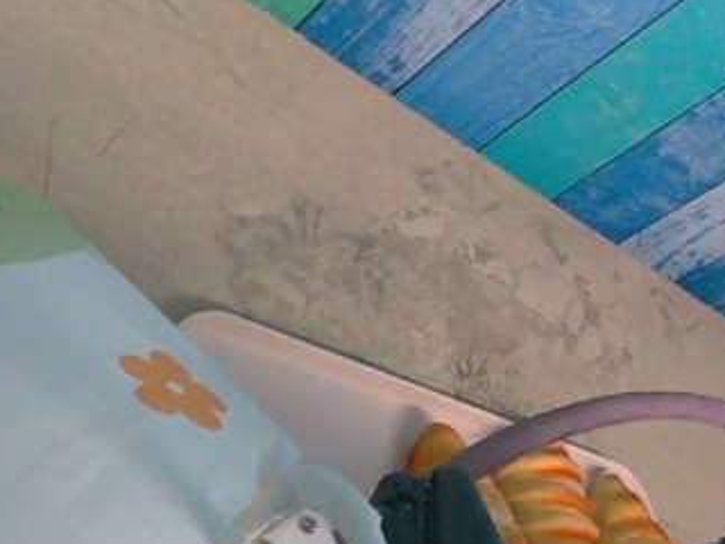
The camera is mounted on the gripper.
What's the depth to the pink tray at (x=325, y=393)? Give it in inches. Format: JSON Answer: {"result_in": 19}
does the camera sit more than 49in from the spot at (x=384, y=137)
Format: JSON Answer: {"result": false}
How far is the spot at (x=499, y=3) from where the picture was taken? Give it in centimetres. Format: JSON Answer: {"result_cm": 61}
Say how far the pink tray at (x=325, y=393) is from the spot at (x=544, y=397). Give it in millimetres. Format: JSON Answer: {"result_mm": 200}
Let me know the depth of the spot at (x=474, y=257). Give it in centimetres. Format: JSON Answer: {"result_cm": 63}
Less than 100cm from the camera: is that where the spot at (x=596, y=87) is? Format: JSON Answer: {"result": true}
